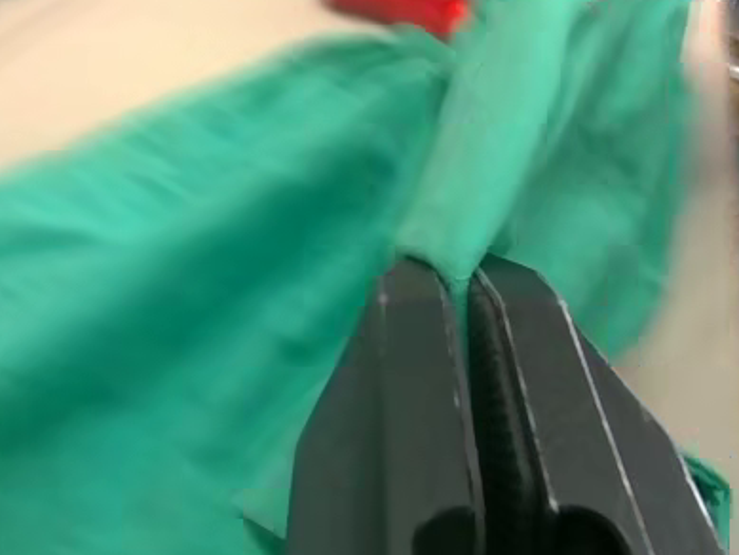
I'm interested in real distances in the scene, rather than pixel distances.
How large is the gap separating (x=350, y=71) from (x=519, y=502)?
1.002 feet

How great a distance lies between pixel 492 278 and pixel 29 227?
21.5cm

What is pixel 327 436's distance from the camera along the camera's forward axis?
0.068m

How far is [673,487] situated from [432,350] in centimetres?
2.3

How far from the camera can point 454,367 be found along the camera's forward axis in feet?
0.226

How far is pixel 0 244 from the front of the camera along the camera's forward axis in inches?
9.49

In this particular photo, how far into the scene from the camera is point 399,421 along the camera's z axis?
63mm

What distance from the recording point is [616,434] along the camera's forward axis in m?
0.064

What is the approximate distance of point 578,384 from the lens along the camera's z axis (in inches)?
2.67

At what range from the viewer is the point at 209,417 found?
0.656ft

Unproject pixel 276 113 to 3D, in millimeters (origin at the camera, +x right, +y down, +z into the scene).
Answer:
(-41, -72, 320)

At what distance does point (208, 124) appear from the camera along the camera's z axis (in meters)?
0.305

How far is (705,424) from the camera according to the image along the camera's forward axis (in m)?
0.275

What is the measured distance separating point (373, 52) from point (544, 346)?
12.09 inches

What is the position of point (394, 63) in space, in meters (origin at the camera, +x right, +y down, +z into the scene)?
(0.012, -0.102, 0.348)

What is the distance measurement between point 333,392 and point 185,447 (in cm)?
13.1

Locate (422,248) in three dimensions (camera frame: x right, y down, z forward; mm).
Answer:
(6, -4, 88)
